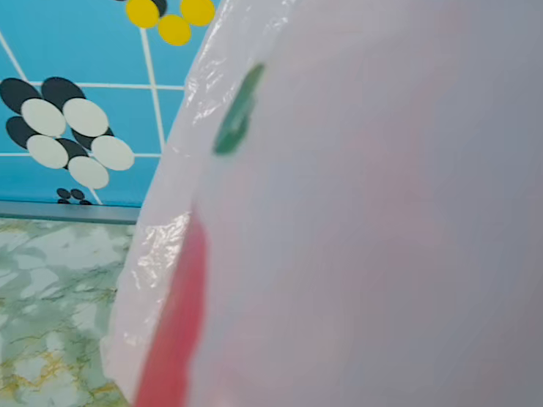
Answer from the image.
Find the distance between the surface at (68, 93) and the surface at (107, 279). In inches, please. Roughly 8.1 inches
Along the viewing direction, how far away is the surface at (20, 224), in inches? Roughly 24.3 inches
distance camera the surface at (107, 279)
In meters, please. Roughly 0.562 meters
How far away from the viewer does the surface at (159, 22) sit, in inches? Roughly 17.8 inches
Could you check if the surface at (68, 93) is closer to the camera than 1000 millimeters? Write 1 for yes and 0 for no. 1
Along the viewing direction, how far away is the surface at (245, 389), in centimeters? Roughly 14.0 centimeters
